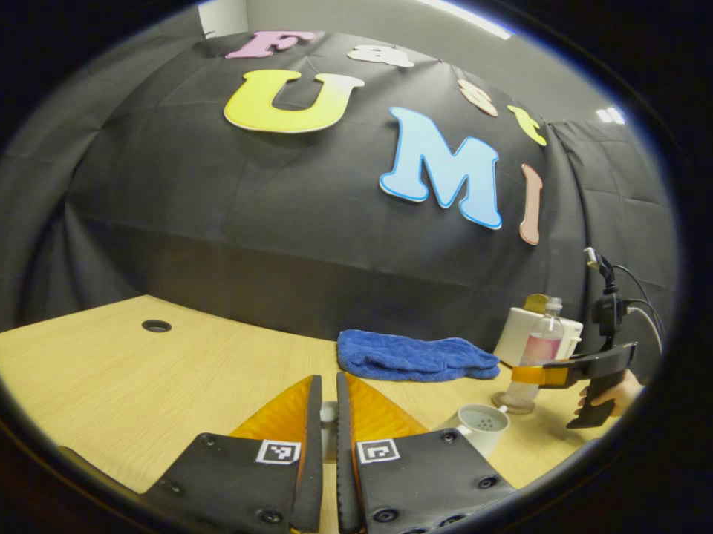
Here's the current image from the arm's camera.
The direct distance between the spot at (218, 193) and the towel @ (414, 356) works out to 22.4 in.
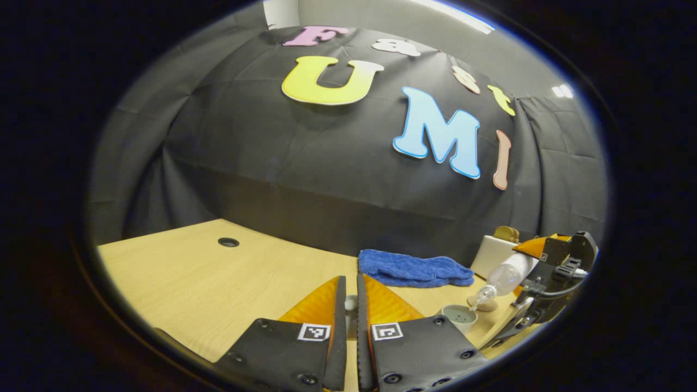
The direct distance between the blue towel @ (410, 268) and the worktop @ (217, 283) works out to 18.0 in.
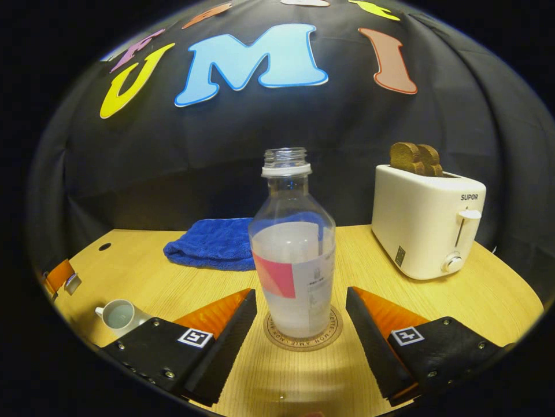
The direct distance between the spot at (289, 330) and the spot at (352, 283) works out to 5.0 in.
